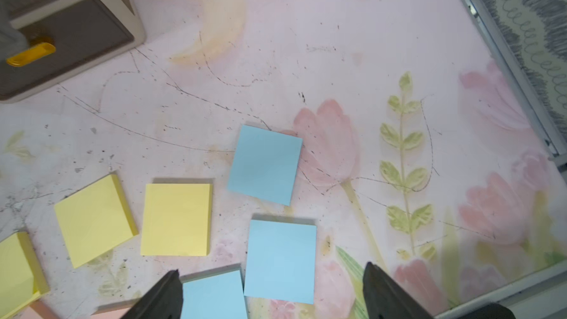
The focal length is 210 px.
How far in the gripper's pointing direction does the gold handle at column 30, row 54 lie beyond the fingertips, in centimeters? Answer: 18.8 centimeters.
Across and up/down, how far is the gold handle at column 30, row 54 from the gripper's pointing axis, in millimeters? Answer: It's 262 millimeters left and 79 millimeters up.
